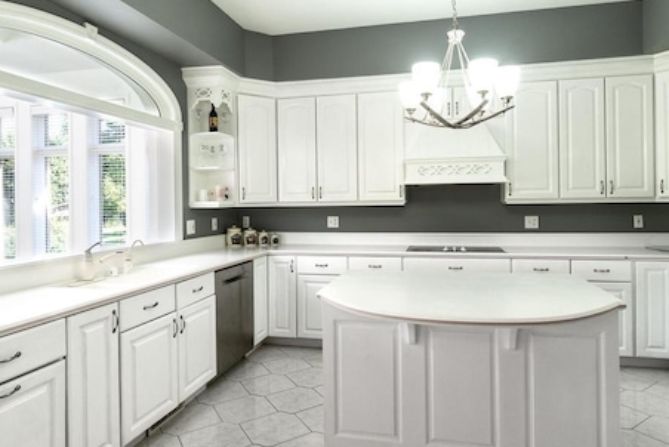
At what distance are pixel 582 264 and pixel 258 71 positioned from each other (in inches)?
132

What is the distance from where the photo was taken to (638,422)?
233 cm

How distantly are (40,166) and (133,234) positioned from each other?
36.4 inches

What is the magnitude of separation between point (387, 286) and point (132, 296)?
1.32 meters

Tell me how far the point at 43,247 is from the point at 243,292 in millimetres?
1480

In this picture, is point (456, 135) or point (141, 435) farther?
point (456, 135)

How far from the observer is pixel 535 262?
3.14 m

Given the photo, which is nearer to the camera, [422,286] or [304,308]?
[422,286]

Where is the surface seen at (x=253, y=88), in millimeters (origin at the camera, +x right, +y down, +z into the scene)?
(-744, -1280, 3884)

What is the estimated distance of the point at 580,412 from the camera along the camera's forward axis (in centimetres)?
168

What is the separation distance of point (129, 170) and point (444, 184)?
2676 millimetres

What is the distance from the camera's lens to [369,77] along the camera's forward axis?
3.68m

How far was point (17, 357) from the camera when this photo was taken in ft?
5.37

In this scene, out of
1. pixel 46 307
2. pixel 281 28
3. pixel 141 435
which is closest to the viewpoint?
pixel 46 307

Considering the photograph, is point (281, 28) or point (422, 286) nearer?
point (422, 286)

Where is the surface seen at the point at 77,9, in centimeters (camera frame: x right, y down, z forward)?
(-151, -127, 250)

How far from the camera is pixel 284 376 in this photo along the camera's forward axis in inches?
126

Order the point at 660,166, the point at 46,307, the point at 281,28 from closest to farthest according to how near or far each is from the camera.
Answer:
the point at 46,307 → the point at 660,166 → the point at 281,28

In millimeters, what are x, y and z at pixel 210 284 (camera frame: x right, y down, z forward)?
(-846, 422, 2931)

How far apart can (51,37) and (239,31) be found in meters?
1.75

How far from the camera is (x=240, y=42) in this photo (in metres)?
3.86

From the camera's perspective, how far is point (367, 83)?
3.69m

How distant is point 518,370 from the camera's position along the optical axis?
174cm
